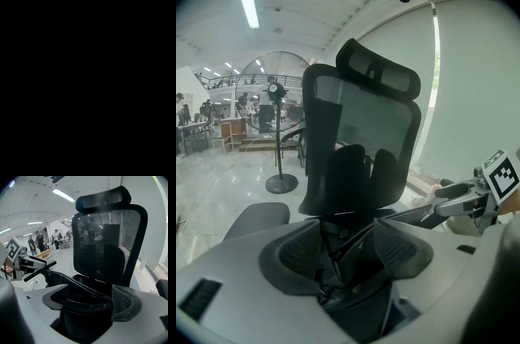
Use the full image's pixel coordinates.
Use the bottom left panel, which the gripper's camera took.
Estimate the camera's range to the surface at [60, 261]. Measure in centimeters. 219.4
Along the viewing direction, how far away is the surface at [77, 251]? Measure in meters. 0.396
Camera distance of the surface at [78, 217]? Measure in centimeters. 32.8
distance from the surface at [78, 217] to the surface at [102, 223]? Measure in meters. 0.210
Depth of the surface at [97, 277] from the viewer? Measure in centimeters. 35.9
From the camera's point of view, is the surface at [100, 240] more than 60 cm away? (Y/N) N
